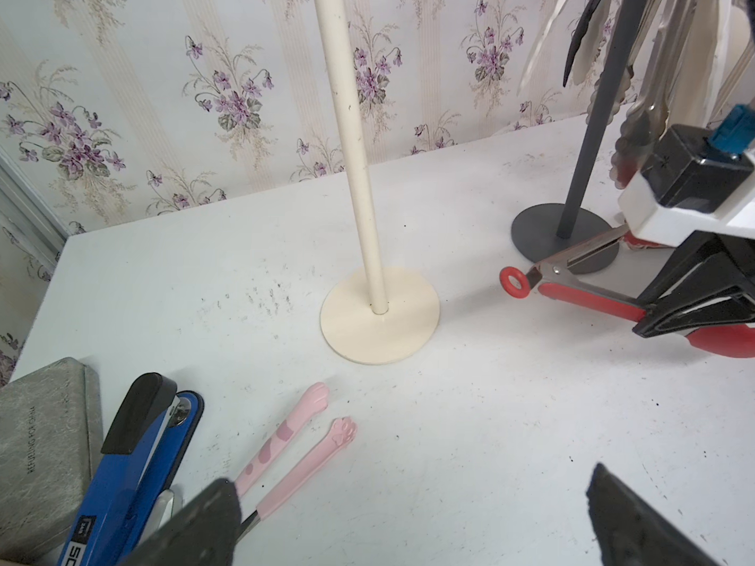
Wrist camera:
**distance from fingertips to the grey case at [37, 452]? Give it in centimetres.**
37.8 cm.

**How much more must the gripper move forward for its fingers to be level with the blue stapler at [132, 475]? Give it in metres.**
0.126 m.

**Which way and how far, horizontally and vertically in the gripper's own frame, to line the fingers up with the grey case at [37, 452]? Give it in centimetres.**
Left by 31.2 cm, down by 15.6 cm.

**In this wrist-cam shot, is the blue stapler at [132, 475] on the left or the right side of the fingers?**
Left.

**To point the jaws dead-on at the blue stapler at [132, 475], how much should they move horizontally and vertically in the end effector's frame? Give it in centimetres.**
Left by 22.0 cm, down by 15.7 cm.

